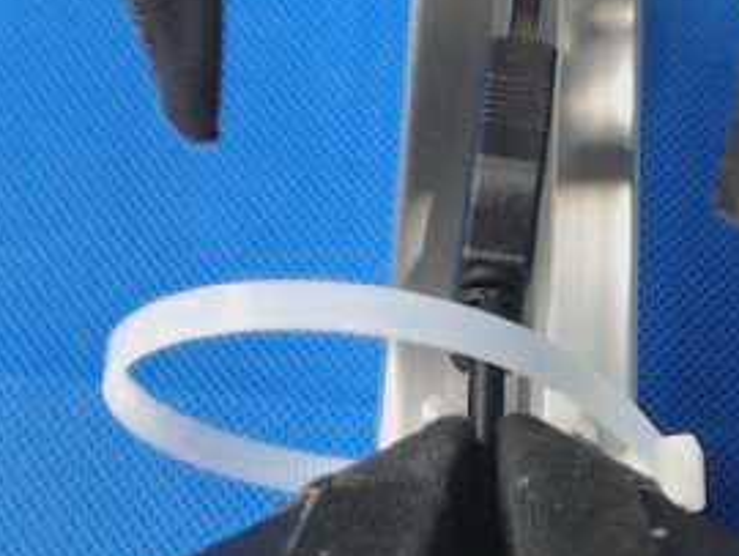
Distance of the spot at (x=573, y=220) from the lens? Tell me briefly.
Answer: The camera is 8.6 inches from the spot at (x=573, y=220).
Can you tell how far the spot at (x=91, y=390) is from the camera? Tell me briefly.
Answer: Its depth is about 9.5 inches.
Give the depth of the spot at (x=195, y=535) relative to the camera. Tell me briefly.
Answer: Roughly 9.0 inches from the viewpoint.
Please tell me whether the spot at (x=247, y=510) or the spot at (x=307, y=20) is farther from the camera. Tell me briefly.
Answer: My answer is the spot at (x=307, y=20).
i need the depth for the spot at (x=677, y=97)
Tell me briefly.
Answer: 10.1 inches or so.
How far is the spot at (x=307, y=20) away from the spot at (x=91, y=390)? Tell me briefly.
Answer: It's about 2.6 inches.
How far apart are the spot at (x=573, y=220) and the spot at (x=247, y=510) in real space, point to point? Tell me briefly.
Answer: approx 2.2 inches
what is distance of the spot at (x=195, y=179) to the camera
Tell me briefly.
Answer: I'd say 10.1 inches.
